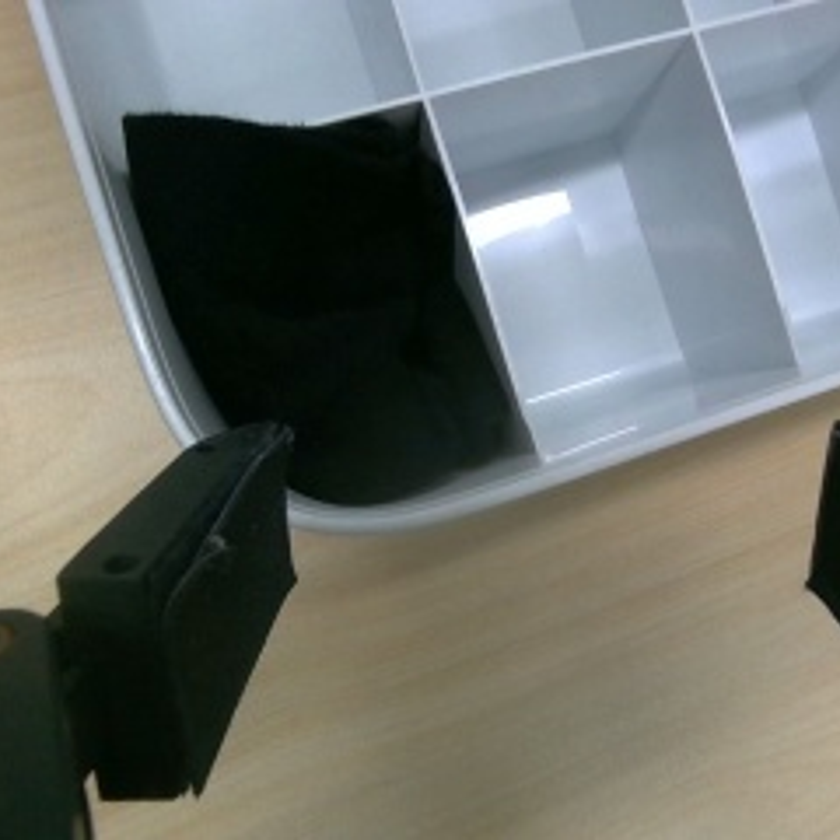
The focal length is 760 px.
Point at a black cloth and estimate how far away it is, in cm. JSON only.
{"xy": [299, 218], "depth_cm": 14.7}
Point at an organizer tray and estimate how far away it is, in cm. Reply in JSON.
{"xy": [789, 190], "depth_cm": 22.6}
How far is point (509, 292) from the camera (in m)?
0.210
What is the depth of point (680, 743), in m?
0.217
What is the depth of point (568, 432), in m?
0.202
